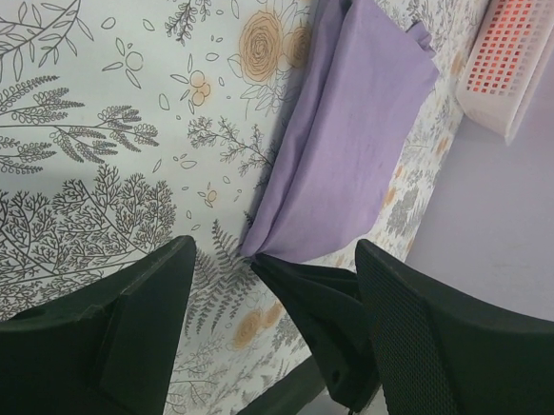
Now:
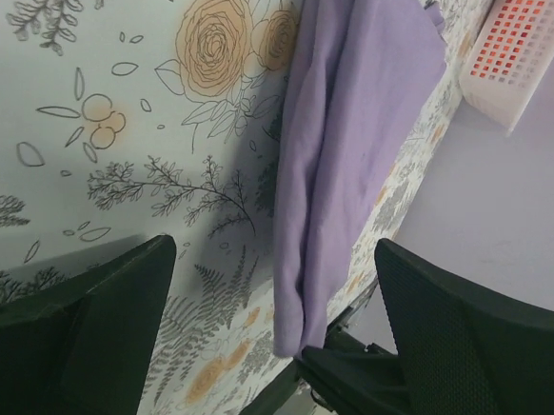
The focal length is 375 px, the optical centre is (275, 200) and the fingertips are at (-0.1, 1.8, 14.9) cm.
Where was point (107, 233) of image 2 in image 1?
[194, 165]
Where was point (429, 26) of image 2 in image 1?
[411, 44]
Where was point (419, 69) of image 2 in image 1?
[407, 75]
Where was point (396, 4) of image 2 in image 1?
[378, 31]
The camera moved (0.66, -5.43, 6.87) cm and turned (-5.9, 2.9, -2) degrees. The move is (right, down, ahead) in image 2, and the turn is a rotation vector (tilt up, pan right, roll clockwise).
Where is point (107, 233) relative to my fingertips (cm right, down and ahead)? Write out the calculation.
Match in image 1: (194, 165)
Lens distortion: small
With the camera's turn undone = (194, 165) rotated by (5.9, -2.9, 2) degrees = (174, 122)
Parallax in y = 122 − 233 = -111 px
Pixels from centre = 122 − 200 = -78 px
Depth = (focal length × move down − pixels from centre × move ahead) / parallax = (375 × (-5.43) − (-78) × 6.87) / (-111) = (-2036.25 − (-535.86)) / (-111) = -1500.39 / (-111) = 13.5 cm
Right of the camera = (x − centre x) × depth / focal length = (107 − 275) × 13.5 / 375 = -6.0 cm
Down from the camera = (y − centre y) × depth / focal length = (233 − 200) × 13.5 / 375 = 1.2 cm
Offset = (right, down, depth) − fingertips = (-6.0, 1.2, 13.5) − (-0.1, 1.8, 14.9) = (-5.9, -0.6, -1.4) cm
If I closed now, would that point be between the fingertips? no
